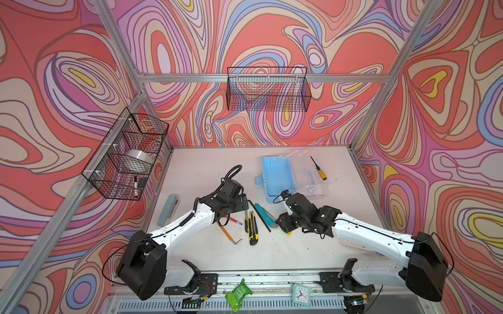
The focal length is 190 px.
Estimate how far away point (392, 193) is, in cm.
93.7
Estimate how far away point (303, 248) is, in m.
0.840
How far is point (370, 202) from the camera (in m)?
1.000
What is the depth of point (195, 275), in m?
0.654
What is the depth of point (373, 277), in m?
0.564
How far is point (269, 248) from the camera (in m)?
0.842
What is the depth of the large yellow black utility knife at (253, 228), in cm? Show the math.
Opposite edges: (253, 212), (253, 245)
True size ≈ 15.2 cm
Size in pixels = 245 - 212 = 33 px
Depth = focal length * true size / size in pixels = 190 * 15.2 / 33 = 87.5 cm
